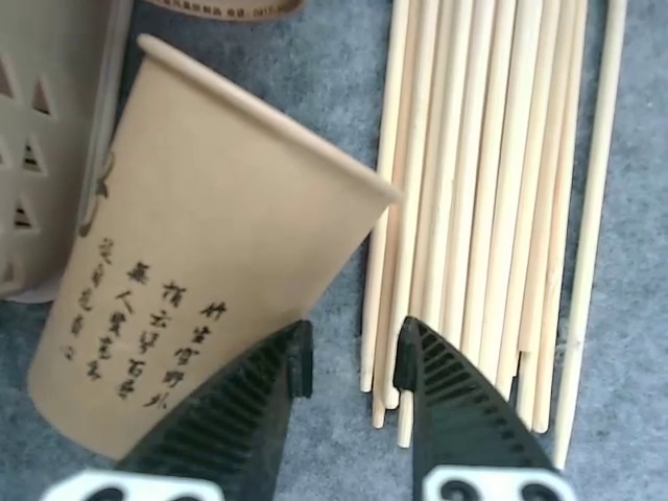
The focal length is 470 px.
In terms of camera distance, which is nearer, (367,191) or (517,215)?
(367,191)

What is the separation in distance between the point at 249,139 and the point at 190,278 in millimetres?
32

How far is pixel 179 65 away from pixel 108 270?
45mm

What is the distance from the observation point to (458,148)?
0.157 metres

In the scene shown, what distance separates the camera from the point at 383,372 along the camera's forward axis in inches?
6.31

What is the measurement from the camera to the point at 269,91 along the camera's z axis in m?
0.160

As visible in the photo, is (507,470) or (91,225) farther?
(91,225)

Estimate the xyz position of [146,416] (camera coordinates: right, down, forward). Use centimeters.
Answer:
(-4.6, 3.9, 11.1)

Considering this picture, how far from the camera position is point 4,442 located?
16.0cm

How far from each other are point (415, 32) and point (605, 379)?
0.138 m

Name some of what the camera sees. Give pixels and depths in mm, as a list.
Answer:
- wooden chopsticks [490, 188]: 158 mm
- character-printed cup [208, 251]: 97 mm

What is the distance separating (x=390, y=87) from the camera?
156 millimetres

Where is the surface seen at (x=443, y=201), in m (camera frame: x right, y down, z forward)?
(0.033, -0.016, 0.156)

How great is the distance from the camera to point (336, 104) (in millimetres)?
161

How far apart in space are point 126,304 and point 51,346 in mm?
27

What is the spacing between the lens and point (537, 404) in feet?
0.532

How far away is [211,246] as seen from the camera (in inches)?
3.81

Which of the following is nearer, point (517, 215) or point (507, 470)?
point (507, 470)
